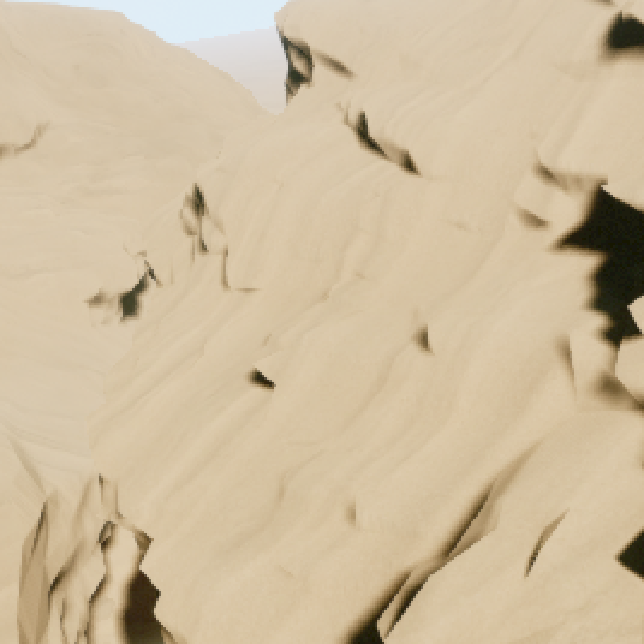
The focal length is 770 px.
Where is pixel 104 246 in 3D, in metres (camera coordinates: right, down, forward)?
(-8.52, -3.04, 31.12)

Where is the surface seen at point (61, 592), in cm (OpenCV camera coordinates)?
(-700, 731, 2167)

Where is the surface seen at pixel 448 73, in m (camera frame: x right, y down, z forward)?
(1.81, -3.54, 10.73)

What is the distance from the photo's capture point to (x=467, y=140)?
938cm

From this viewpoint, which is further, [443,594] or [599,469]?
[599,469]

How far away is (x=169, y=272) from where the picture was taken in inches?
514

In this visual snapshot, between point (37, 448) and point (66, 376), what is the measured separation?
428 cm

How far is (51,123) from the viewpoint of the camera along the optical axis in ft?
128

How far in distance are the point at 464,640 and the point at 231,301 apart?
682 centimetres

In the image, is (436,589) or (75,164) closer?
(436,589)

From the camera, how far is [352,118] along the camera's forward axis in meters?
11.5

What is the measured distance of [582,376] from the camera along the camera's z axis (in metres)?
6.47

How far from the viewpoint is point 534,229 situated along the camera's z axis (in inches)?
336

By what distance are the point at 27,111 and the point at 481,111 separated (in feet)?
106

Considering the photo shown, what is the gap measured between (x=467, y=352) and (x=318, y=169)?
4516 mm

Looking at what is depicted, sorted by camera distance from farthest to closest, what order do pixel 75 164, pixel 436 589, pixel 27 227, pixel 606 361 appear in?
pixel 75 164
pixel 27 227
pixel 606 361
pixel 436 589

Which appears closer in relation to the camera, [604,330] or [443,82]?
[604,330]

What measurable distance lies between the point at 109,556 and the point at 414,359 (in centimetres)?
2169

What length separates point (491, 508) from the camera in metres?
5.59

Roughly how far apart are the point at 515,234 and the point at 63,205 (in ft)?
96.3

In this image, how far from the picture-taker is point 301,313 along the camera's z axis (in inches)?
379

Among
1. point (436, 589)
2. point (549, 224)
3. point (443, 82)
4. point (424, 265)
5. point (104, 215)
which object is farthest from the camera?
point (104, 215)

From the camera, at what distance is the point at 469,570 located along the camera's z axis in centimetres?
500
